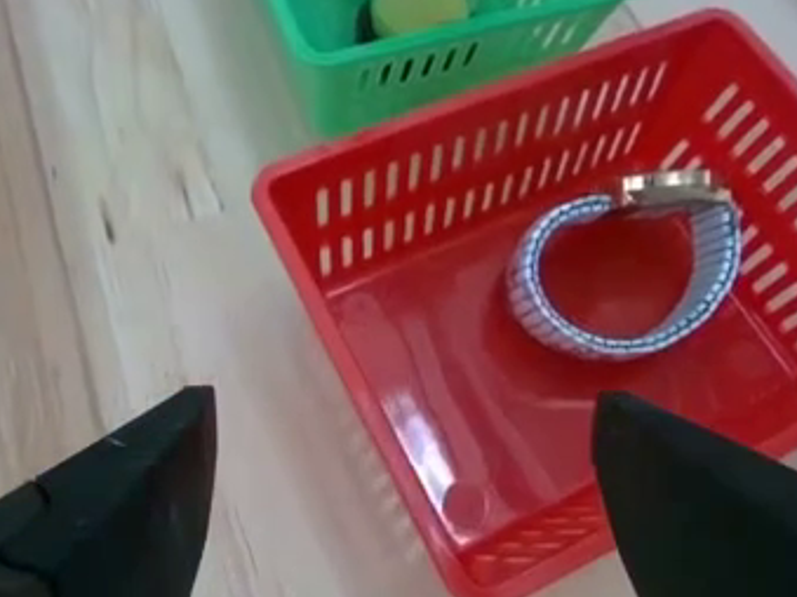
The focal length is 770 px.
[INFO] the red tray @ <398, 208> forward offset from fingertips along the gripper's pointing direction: 0.119 m.
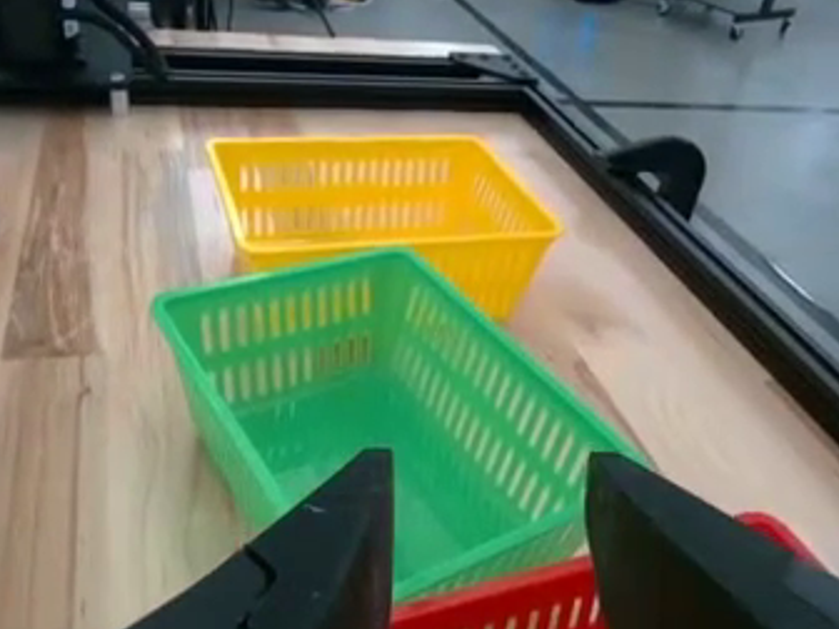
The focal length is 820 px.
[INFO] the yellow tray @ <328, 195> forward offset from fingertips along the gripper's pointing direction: 0.348 m.
